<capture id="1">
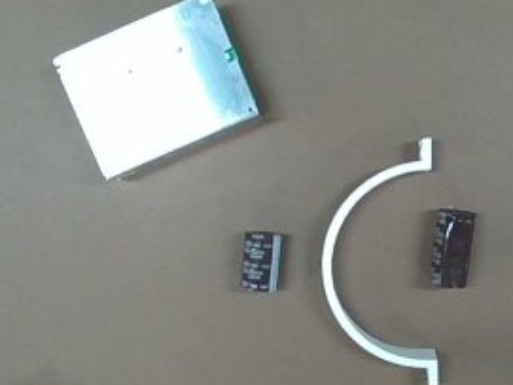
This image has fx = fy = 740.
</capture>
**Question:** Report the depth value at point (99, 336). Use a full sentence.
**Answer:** The picture puts point (99, 336) at a depth of 0.626 m.

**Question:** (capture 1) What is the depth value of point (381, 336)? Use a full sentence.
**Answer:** The distance from the camera to point (381, 336) is 0.603 m.

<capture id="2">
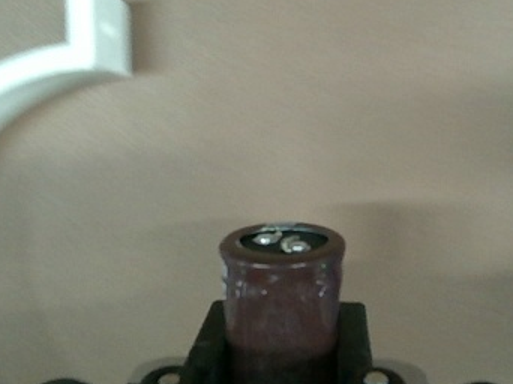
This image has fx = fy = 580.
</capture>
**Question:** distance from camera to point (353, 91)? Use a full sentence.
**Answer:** The camera depth at point (353, 91) is 0.189 m.

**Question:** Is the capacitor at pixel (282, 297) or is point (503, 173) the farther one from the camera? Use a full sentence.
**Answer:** As for the capacitor at pixel (282, 297) and point (503, 173), the farther away is point (503, 173).

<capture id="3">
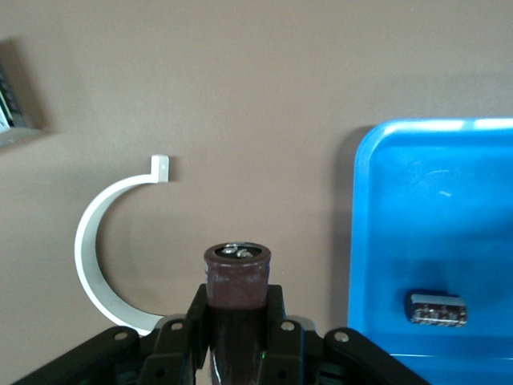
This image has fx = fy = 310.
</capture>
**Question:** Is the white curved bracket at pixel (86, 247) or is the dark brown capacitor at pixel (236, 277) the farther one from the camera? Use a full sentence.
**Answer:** Of the white curved bracket at pixel (86, 247) and the dark brown capacitor at pixel (236, 277), the one with the larger depth is the white curved bracket.

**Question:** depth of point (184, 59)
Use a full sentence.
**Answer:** From where the picture was taken, point (184, 59) is about 0.295 m away.

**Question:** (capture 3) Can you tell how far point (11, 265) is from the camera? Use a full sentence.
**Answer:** From where the picture was taken, point (11, 265) is about 0.340 m away.

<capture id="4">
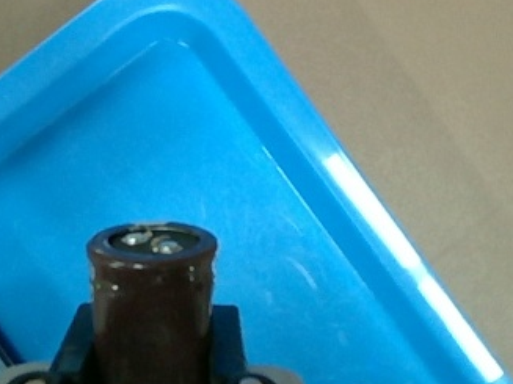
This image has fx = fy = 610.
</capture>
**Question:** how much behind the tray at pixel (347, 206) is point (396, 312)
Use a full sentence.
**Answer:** In this image, point (396, 312) is behind the tray at pixel (347, 206) by roughly 0.037 m.

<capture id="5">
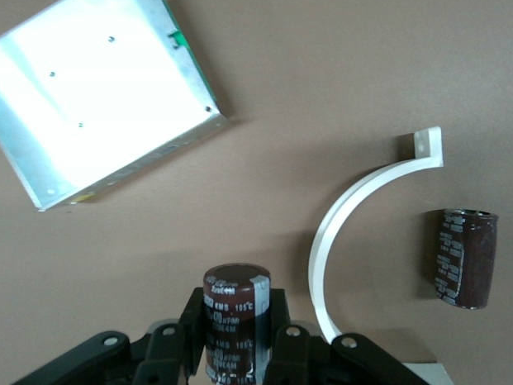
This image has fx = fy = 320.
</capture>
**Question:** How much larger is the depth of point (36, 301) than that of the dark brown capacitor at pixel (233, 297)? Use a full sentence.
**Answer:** The front-to-back separation from the dark brown capacitor at pixel (233, 297) back to point (36, 301) is 0.123 m.

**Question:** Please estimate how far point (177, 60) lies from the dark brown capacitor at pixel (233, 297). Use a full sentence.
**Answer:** A straight line from point (177, 60) to the dark brown capacitor at pixel (233, 297) would be 0.137 m long.

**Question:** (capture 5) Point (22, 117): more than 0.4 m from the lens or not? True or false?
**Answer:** false

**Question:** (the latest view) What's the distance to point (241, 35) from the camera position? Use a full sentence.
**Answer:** Measured from the camera, point (241, 35) is 0.220 m away.

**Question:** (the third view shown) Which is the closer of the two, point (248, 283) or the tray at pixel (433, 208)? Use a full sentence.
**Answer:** Point (248, 283) and the tray at pixel (433, 208) differ in depth, and the closer of them is point (248, 283).

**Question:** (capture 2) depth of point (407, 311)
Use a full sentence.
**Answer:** Relative to the camera, point (407, 311) sits at a depth of 0.199 m.

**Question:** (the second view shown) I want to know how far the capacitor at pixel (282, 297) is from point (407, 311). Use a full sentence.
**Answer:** The distance of the capacitor at pixel (282, 297) from point (407, 311) is about 0.085 m.

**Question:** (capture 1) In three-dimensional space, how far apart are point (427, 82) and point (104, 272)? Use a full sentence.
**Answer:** Going straight from point (427, 82) to point (104, 272) covers 0.308 m.

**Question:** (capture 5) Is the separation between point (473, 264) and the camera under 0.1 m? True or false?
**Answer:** false

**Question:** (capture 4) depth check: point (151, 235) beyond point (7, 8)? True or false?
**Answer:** false

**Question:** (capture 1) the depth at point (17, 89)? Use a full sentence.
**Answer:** The camera depth at point (17, 89) is 0.627 m.

